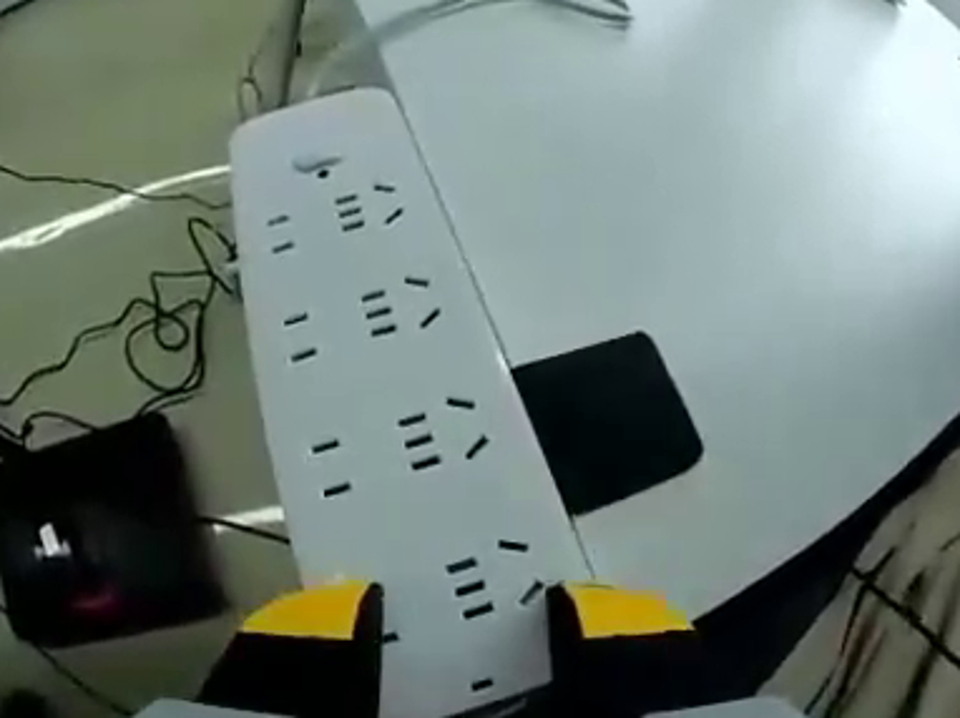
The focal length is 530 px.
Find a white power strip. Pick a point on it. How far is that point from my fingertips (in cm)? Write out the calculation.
Where the fingertips would meet: at (446, 546), depth ≈ 12.4 cm
White power strip: at (410, 470), depth ≈ 13.9 cm
Ahead = object depth - fingertip depth = 13.9 - 12.4 = 1.5 cm
Right of the fingertips ≈ -1.0 cm
Down from the fingertips ≈ -1.6 cm
Straight-line distance = √(ahead² + right² + down²) = √(1.5² + (-1.0)² + (-1.6)²) = 2.4 cm
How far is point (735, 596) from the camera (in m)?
0.14
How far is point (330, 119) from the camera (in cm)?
20.3
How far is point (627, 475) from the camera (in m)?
0.16
